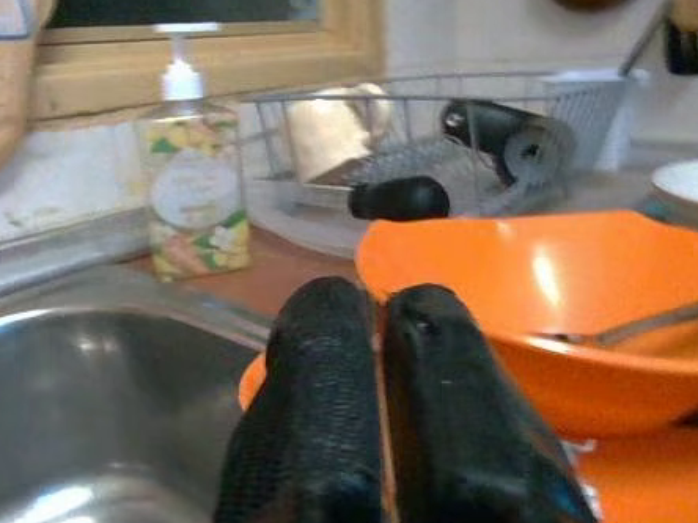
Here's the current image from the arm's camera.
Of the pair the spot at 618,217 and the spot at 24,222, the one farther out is the spot at 24,222.
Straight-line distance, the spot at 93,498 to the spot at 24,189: 235 millimetres.
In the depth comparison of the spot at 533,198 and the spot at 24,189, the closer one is the spot at 24,189.
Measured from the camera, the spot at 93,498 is 428 millimetres away.
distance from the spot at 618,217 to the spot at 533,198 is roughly 235 millimetres
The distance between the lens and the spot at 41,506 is 415 millimetres.
